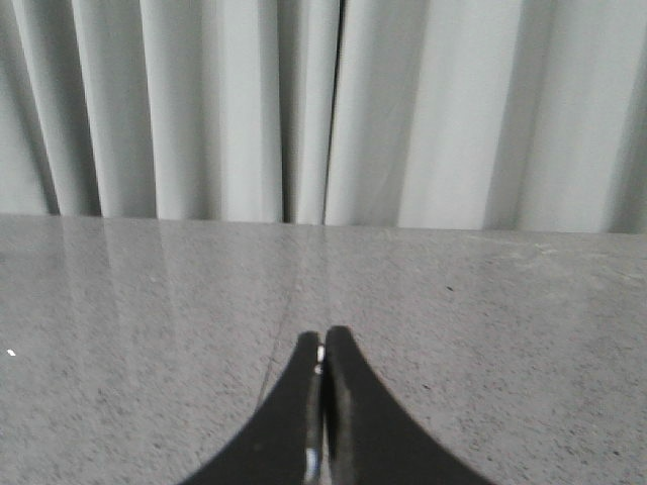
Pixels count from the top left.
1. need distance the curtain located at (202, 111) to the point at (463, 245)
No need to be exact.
About 40 cm
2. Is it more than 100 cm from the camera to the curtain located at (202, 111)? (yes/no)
No
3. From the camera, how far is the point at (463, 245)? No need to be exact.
About 65 cm
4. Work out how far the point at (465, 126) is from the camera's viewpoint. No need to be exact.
About 66 cm
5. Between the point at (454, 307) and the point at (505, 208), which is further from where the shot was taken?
The point at (505, 208)
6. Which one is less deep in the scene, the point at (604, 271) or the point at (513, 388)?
The point at (513, 388)
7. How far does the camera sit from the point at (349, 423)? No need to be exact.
About 8 cm
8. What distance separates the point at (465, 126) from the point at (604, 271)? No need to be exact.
About 24 cm
